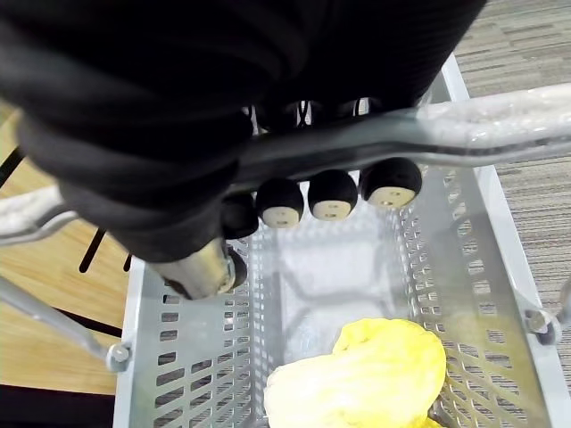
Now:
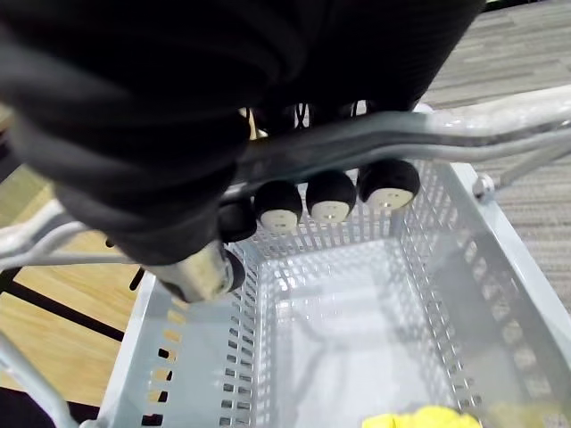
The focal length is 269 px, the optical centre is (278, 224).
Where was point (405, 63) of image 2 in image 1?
on the gripper
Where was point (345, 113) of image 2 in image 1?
on the gripper
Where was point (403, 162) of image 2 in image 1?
on the gripper
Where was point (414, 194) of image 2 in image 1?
on the gripper
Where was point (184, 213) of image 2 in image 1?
on the gripper
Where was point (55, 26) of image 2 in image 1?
on the gripper
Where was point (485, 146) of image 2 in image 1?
on the gripper
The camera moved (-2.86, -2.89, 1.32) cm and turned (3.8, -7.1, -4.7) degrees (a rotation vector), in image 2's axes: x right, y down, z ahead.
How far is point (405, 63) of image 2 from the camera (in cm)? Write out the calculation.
Match in image 1: it moves with the camera, so can't triangulate
Depth by eye ≈ 6.4 cm
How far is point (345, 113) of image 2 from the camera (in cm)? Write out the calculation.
Match in image 1: it moves with the camera, so can't triangulate
Depth by eye ≈ 8.5 cm
